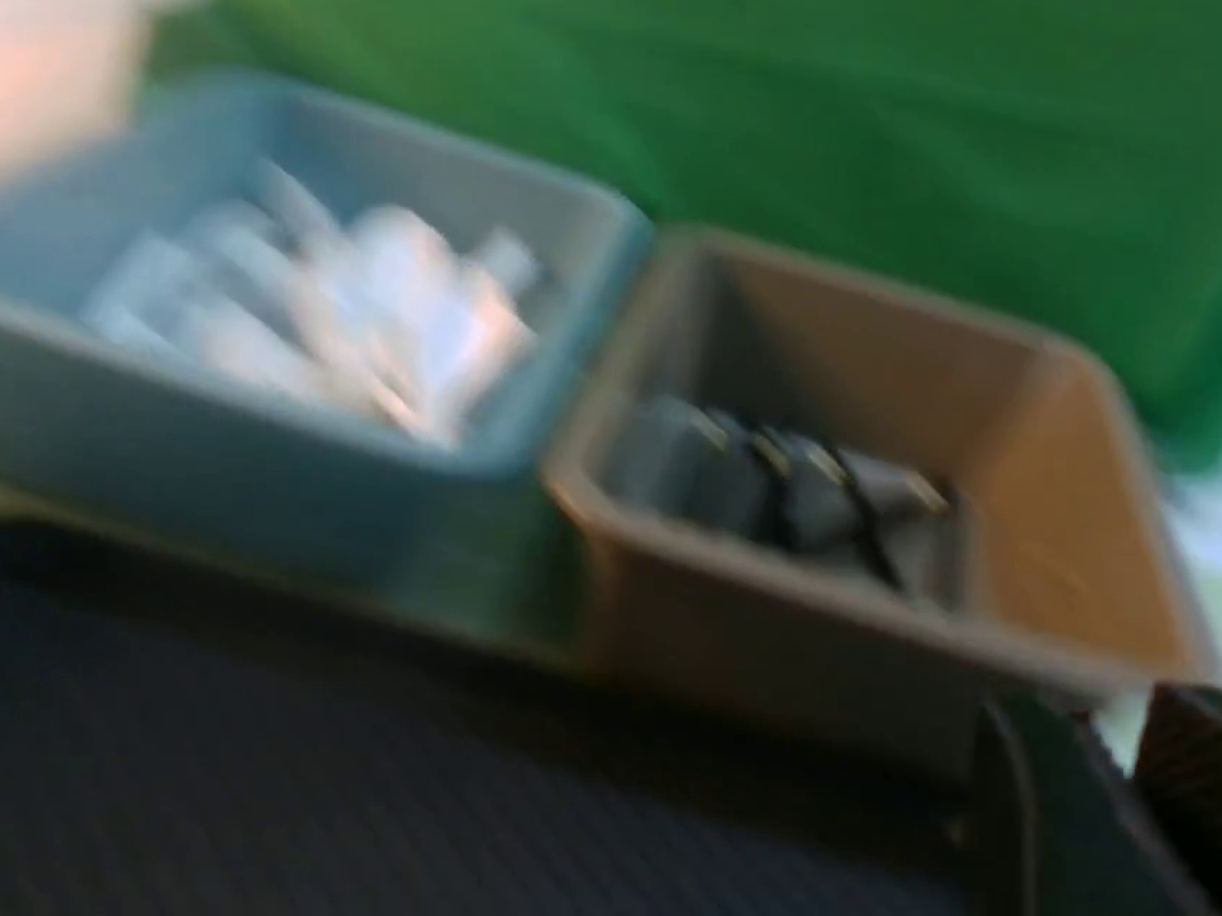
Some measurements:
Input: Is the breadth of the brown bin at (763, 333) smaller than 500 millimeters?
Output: yes
